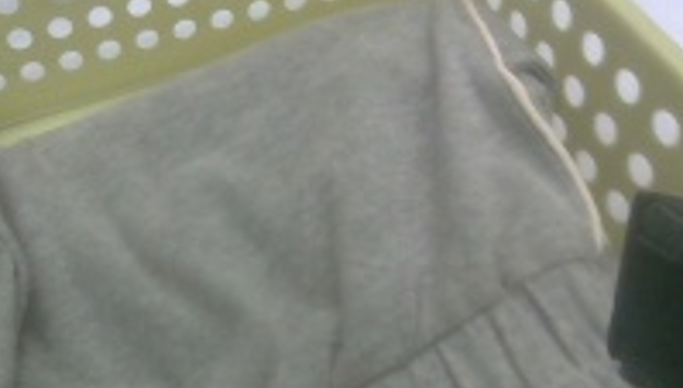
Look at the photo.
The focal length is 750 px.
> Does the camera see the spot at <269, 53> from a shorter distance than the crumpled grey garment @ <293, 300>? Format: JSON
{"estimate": false}
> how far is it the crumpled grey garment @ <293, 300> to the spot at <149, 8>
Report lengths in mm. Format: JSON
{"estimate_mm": 130}
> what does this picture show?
A blurry close-up of a grey fabric garment in a yellow-green basket with round holes.
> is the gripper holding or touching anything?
Nothing clearly held; contact unclear
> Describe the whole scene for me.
A grey garment with a pale cream strip of trim and a gathered or pleated section lies in a yellow-green plastic basket with round holes. A dark, blocky object pokes in at the right edge, probably part of the gripper. The image is fairly blurry.
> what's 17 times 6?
102
